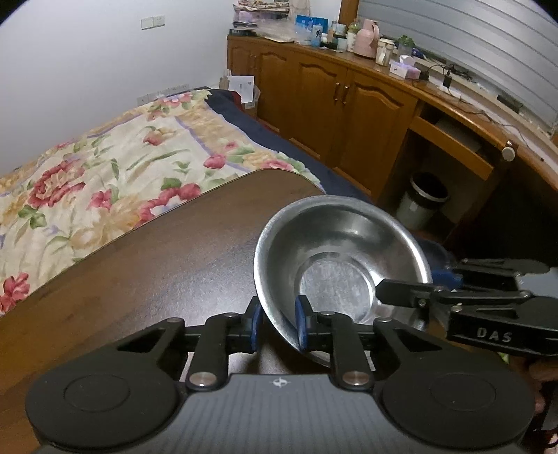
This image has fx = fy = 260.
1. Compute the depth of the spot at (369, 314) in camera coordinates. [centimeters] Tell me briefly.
In this image, the depth of the spot at (369, 314) is roughly 18.5cm.
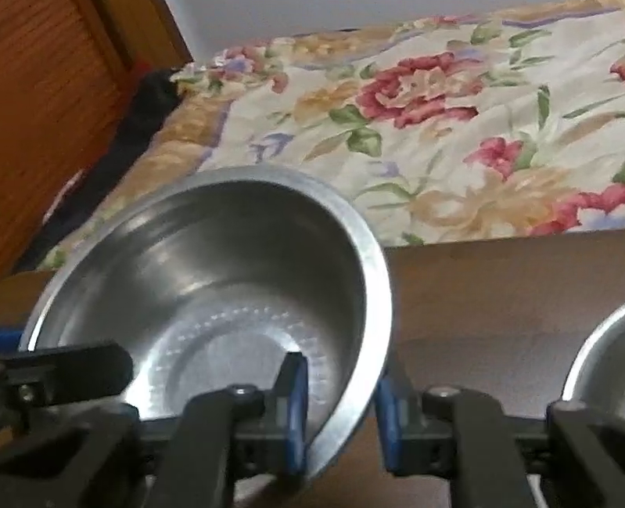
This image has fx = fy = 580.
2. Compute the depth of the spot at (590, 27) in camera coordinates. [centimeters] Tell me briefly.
In this image, the depth of the spot at (590, 27) is roughly 102.8cm.
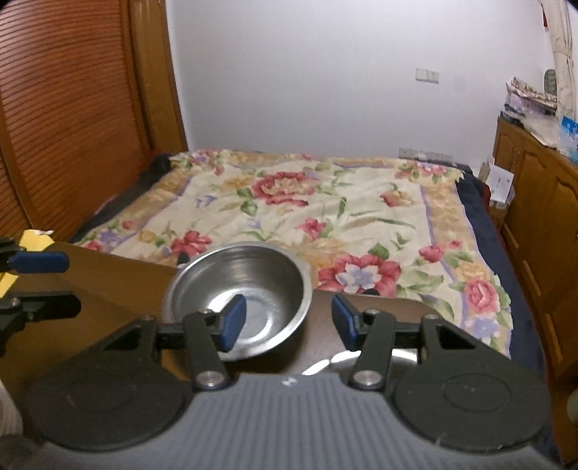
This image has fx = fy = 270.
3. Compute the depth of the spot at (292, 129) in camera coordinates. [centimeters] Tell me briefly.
In this image, the depth of the spot at (292, 129) is roughly 187.3cm.
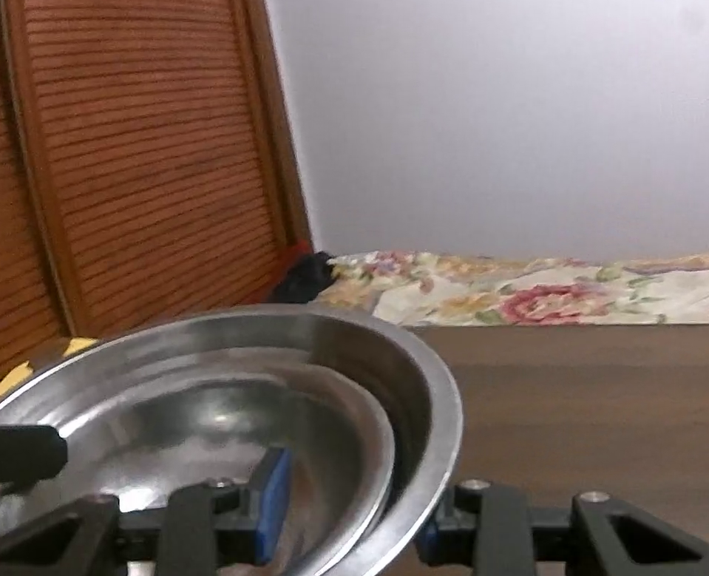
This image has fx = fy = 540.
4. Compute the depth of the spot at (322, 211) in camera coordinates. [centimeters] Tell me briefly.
In this image, the depth of the spot at (322, 211) is roughly 251.6cm.
